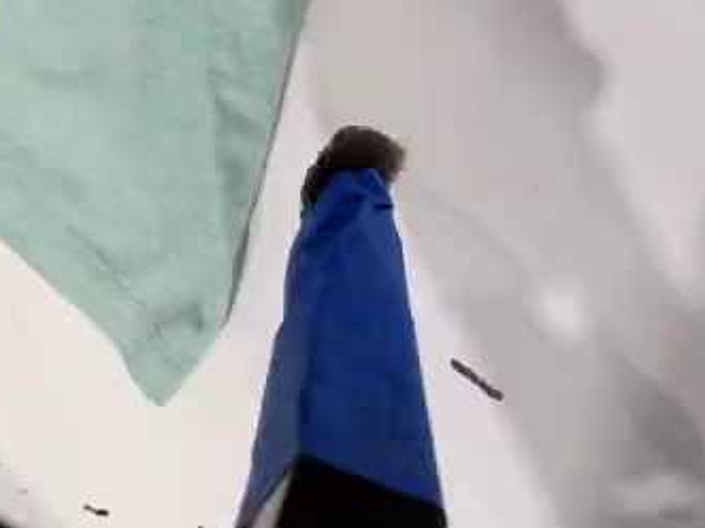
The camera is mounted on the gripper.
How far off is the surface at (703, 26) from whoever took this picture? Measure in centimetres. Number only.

21.3

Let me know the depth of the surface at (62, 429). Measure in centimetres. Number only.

33.5

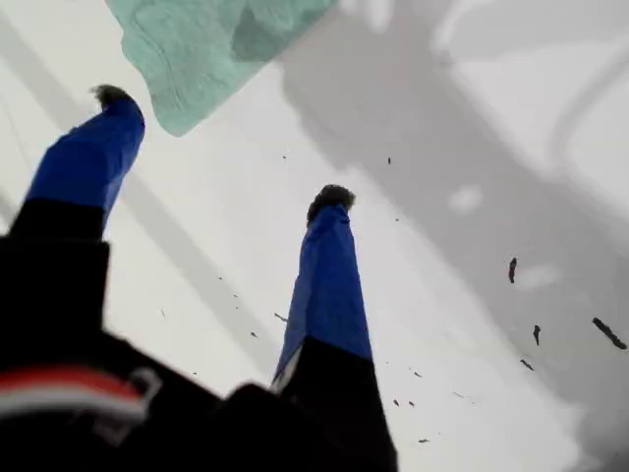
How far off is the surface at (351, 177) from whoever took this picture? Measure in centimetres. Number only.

19.7

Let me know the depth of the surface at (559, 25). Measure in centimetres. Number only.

13.9

